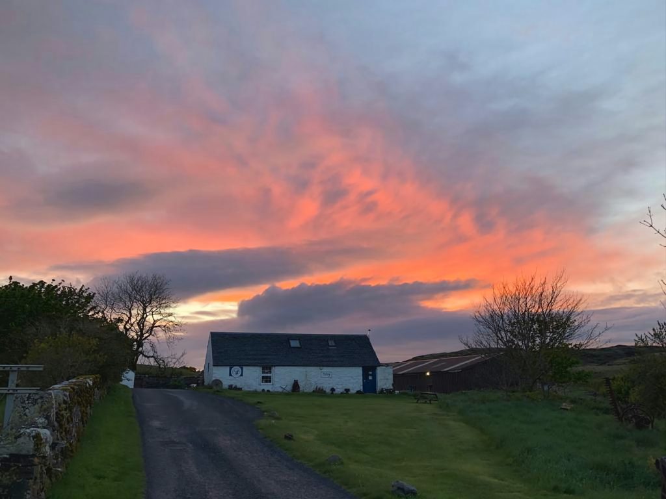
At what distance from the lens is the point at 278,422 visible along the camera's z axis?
86.9 feet

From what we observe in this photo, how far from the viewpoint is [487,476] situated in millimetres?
18047

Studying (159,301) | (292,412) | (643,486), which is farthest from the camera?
(159,301)

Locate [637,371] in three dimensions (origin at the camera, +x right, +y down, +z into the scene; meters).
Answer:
(15.84, 6.34, 27.97)

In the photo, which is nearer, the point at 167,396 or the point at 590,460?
the point at 590,460

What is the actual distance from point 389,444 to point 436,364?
46.8 meters

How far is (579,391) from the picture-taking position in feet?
167

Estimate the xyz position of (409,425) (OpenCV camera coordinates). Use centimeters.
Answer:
(404, 929, 2842)

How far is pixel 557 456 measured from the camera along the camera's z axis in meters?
21.4

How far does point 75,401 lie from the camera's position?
17656mm

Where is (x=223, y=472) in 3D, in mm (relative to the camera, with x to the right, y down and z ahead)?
(-3338, 6806, 16391)

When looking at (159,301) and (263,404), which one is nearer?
(263,404)

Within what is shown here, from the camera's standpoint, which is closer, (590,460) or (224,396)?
(590,460)

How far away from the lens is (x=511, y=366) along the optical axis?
46469mm

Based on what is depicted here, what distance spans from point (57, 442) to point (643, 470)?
19.8m

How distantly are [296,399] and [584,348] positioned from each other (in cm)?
2493

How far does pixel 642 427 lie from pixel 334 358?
116ft

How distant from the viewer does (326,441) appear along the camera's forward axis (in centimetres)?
2253

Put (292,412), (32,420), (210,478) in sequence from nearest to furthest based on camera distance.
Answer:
(32,420)
(210,478)
(292,412)

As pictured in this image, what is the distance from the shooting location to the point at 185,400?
122 ft

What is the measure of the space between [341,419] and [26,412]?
19266 millimetres

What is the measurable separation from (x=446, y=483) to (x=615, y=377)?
24097mm

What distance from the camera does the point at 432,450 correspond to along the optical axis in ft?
73.0
